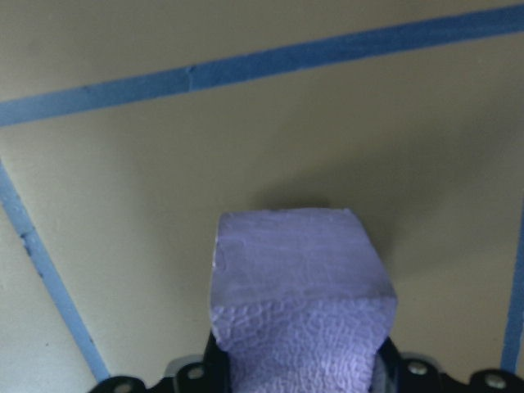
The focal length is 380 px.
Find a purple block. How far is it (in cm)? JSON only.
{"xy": [298, 300], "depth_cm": 11.1}
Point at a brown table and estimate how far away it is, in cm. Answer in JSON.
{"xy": [246, 139], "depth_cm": 16.4}
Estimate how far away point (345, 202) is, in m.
0.177
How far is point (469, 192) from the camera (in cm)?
17.4
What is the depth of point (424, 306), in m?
0.205
